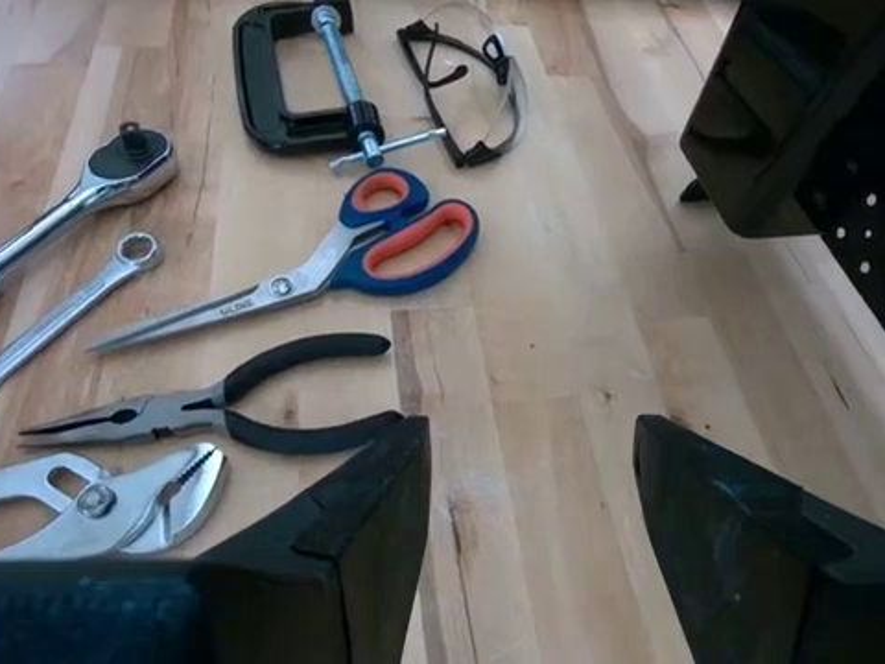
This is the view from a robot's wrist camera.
Input: If the red-handled scissors is the target, is a leftward correction in the camera view the wrong move? Answer in JSON.
Output: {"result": "no"}
Input: From the camera's view, which side of the gripper is the red-handled scissors not on, right or left? Answer in JSON.
Output: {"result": "right"}
